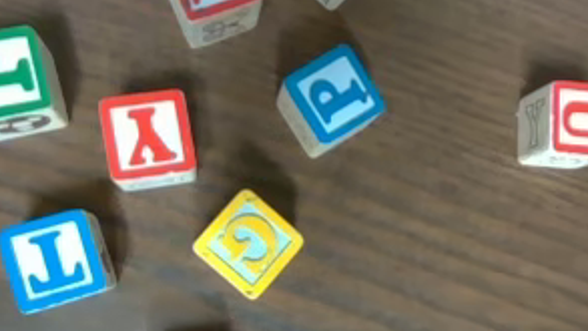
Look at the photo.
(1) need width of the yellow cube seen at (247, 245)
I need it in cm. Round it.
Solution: 3 cm
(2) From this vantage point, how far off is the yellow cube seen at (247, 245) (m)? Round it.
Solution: 0.24 m
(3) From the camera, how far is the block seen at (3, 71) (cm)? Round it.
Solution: 22 cm
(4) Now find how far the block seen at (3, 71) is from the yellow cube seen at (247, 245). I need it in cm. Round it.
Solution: 10 cm
